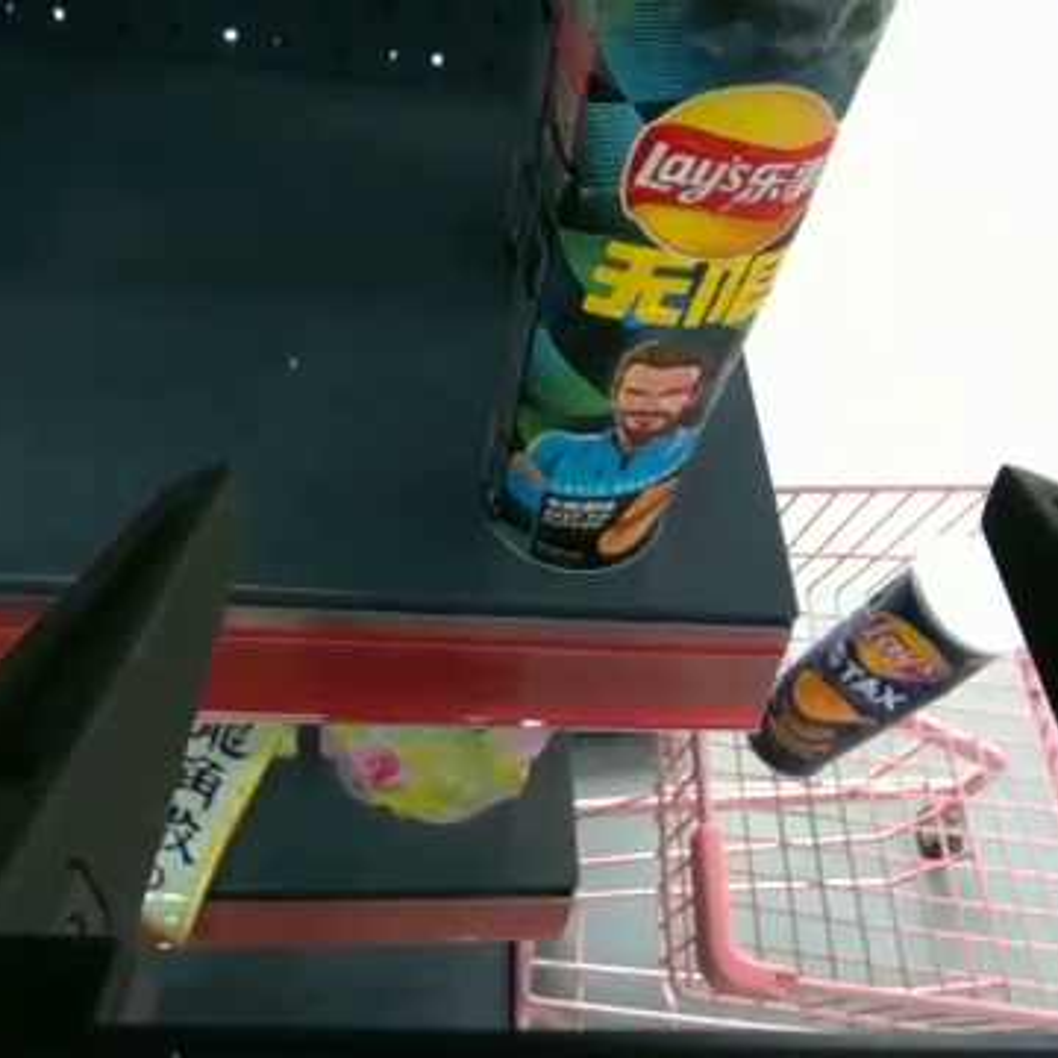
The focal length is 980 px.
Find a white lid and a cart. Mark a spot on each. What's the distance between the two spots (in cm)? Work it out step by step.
White lid: pixel (956, 571), depth ≈ 50.6 cm
Cart: pixel (883, 894), depth ≈ 120.3 cm
Gap across the image ≈ 47.6 cm
Depth gap = 120.3 - 50.6 = 69.7 cm
Total distance = √(gap across the image² + depth gap²) = √(47.6² + 69.7²) = 84.4 cm
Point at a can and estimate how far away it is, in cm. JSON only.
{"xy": [700, 86], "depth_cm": 17.5}
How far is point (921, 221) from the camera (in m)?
2.10
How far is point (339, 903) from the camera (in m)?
0.66
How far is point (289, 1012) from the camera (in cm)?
95.3
